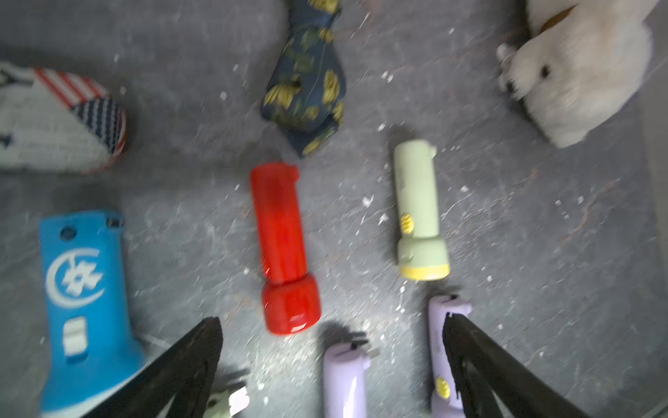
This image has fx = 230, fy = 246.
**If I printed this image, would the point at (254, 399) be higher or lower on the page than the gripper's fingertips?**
lower

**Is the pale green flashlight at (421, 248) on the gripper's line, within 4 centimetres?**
no

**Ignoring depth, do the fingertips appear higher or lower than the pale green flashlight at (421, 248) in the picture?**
lower

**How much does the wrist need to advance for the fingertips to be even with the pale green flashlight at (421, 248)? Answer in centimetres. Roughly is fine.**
10

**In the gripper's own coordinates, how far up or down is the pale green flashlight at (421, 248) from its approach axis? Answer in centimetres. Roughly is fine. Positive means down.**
4

